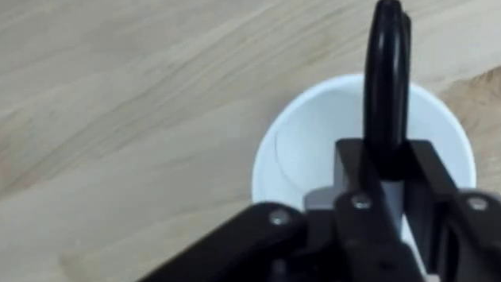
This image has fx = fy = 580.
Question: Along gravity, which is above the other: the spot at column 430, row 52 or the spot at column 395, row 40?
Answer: the spot at column 395, row 40

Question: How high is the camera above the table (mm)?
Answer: approximately 327mm

